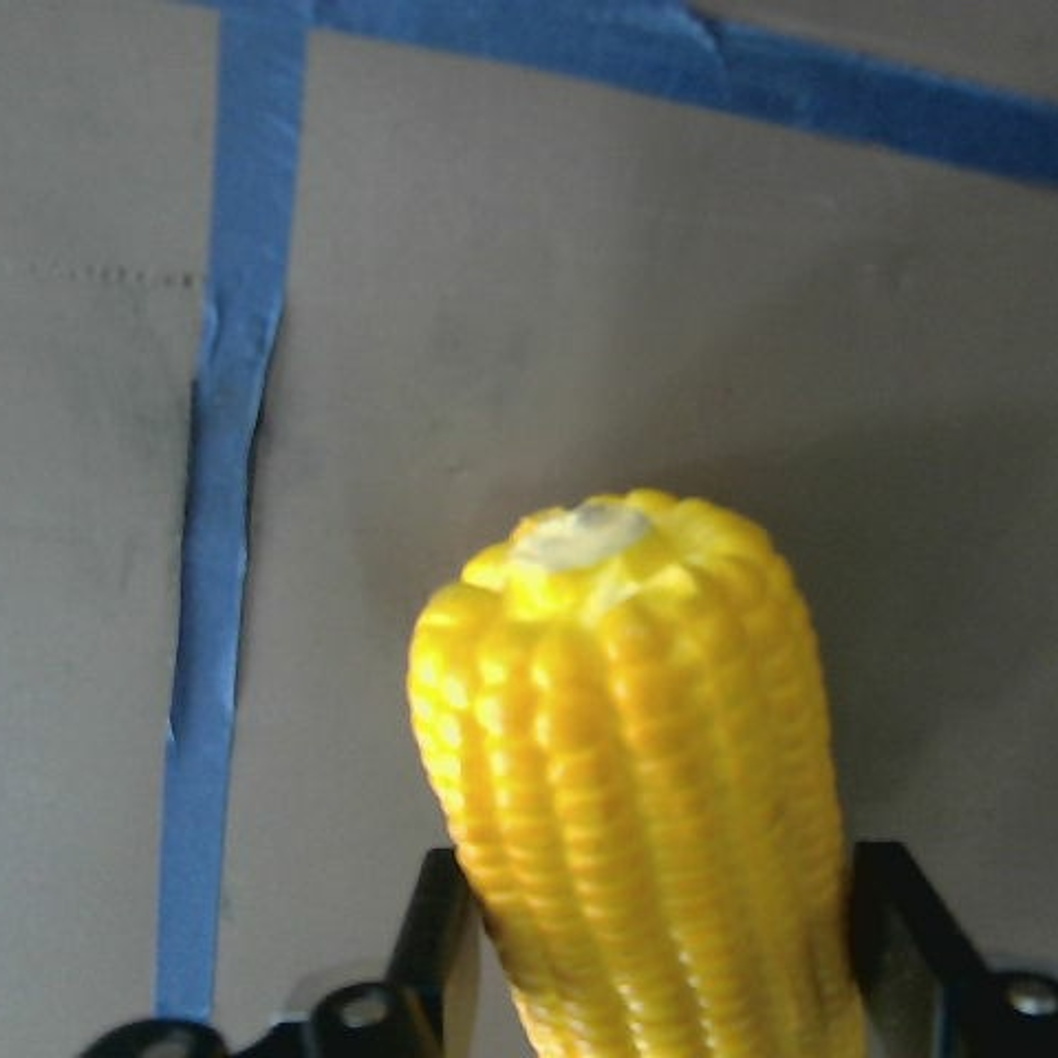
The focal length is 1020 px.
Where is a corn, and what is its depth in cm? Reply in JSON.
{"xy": [620, 706], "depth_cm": 11.0}
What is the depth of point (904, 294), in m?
0.136
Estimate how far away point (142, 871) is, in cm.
17.2
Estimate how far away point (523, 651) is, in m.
0.114
